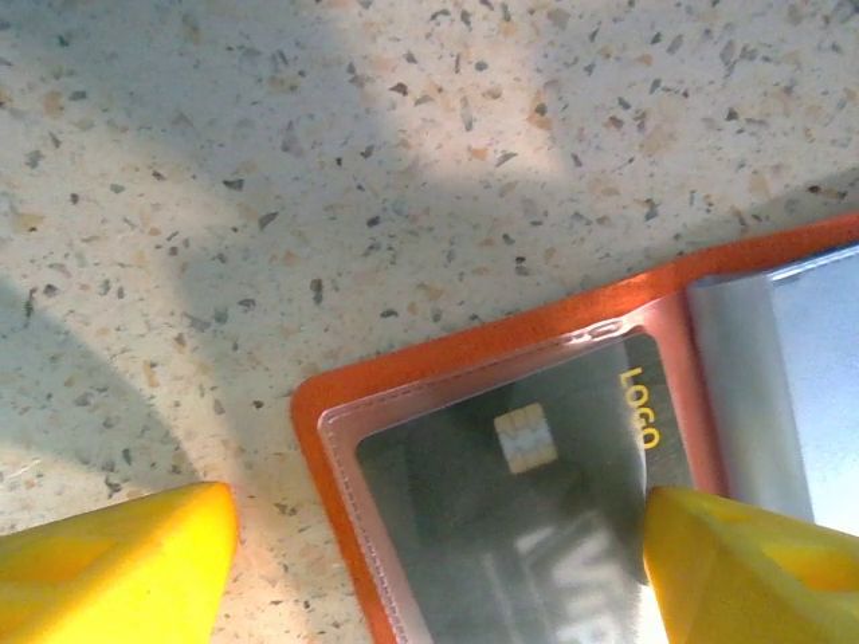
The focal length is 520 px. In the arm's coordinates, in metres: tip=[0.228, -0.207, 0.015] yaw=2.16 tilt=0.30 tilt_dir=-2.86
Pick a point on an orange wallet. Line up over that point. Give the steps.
Orange wallet: at (478, 472)
Where the gripper would land: (435, 505)
Error right in the picture ≈ 0.008 m
Error up in the picture ≈ 0.007 m
Picture right, in the arm's axes = (cos(yaw), sin(yaw)) = (cos(2.16), sin(2.16)) = (-0.556, 0.831)
Picture up, in the arm's axes = (-sin(yaw), cos(yaw)) = (-0.831, -0.556)
Move = error right * picture right + error up * picture up = 0.008 * (-0.556, 0.831) + 0.007 * (-0.831, -0.556) = (-0.010, 0.003) m
Goal = tip + move = (0.228, -0.207) + (-0.010, 0.003) = (0.218, -0.204) m
Length of the move = sqrt((-0.010)^2 + 0.003^2) = 0.010 m
Lined up to begin with (within 0.02 m)? 0.010 < 0.02, so yes
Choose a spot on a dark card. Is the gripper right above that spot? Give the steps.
Dark card: at (508, 493)
Where the gripper would land: (435, 505)
Error right in the picture ≈ 0.012 m
Error up in the picture ≈ 0.002 m
Picture right, in the arm's axes = (cos(yaw), sin(yaw)) = (cos(2.16), sin(2.16)) = (-0.556, 0.831)
Picture up, in the arm's axes = (-sin(yaw), cos(yaw)) = (-0.831, -0.556)
Move = error right * picture right + error up * picture up = 0.012 * (-0.556, 0.831) + 0.002 * (-0.831, -0.556) = (-0.008, 0.009) m
Goal = tip + move = (0.228, -0.207) + (-0.008, 0.009) = (0.220, -0.198) m
Length of the move = sqrt((-0.008)^2 + 0.009^2) = 0.012 m
Lined up (within 0.02 m)? 0.012 < 0.02, so yes
